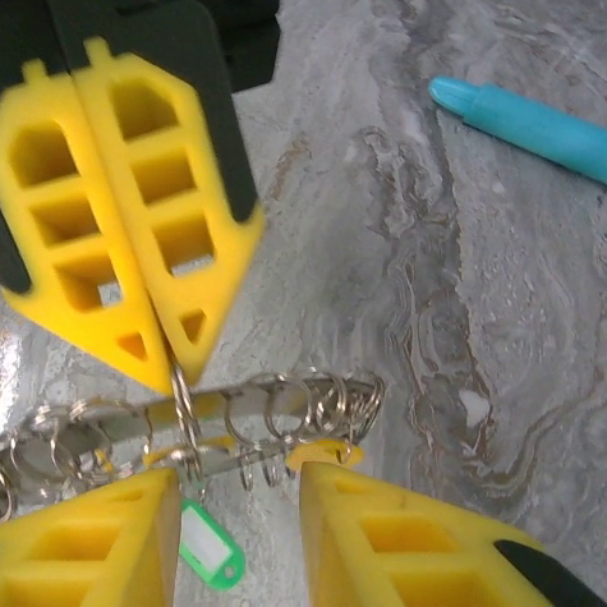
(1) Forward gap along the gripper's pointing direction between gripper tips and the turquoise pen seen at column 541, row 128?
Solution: Close to 13 inches.
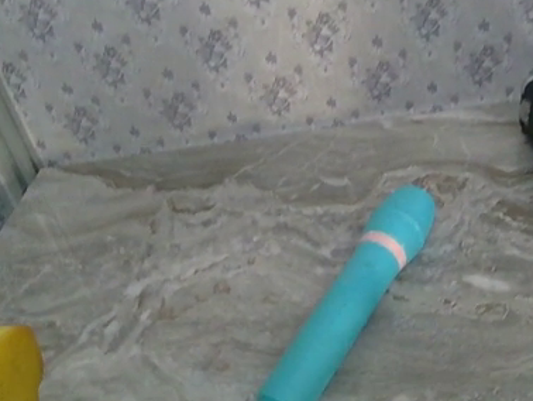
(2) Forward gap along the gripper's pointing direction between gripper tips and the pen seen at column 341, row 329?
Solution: Close to 8 inches.
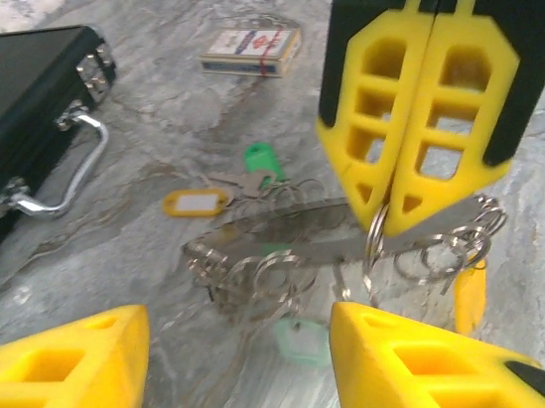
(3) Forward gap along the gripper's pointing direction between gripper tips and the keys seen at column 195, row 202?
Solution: Close to 7 inches.
